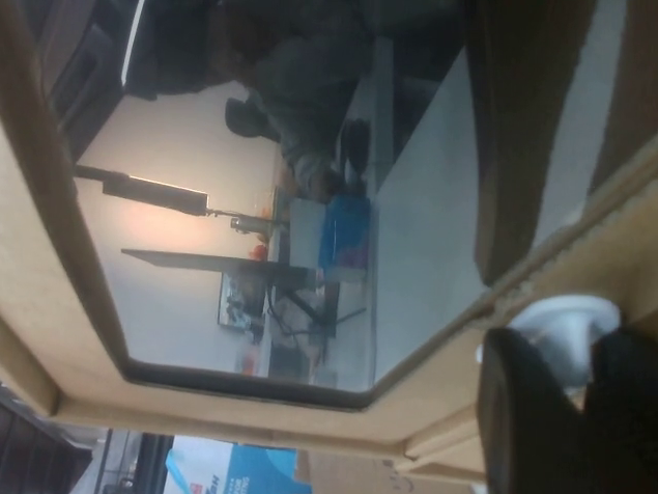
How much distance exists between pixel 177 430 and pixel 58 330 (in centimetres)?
10.2

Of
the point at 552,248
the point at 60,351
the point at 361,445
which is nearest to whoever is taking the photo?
the point at 552,248

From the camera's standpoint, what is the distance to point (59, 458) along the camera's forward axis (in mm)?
2726

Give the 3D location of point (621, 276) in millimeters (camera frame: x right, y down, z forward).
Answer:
(45, 5, 97)

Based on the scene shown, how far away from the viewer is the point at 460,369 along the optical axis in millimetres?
153

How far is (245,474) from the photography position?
4.103 feet

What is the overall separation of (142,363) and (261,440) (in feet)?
0.283

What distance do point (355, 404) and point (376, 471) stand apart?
14.13 inches

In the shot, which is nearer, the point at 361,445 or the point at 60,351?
the point at 60,351

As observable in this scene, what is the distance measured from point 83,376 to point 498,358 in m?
0.135

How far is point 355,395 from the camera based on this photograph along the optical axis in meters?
0.193

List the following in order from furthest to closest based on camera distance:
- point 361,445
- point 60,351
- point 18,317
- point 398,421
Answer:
point 361,445 > point 398,421 > point 60,351 > point 18,317

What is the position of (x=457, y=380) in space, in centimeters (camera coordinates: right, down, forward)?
(3.3, 3.4, 16.2)

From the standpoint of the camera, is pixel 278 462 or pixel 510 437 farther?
pixel 278 462

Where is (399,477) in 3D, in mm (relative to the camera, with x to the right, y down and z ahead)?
(59, 194, 529)

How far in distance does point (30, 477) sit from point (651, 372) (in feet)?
9.118

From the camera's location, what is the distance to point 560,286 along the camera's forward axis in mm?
103

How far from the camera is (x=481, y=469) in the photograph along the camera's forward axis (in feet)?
0.911

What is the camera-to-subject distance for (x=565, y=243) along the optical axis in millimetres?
91

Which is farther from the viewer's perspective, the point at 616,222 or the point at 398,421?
the point at 398,421

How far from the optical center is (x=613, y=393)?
0.106m

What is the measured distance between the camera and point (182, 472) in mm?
1228

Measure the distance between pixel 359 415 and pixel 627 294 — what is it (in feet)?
0.414
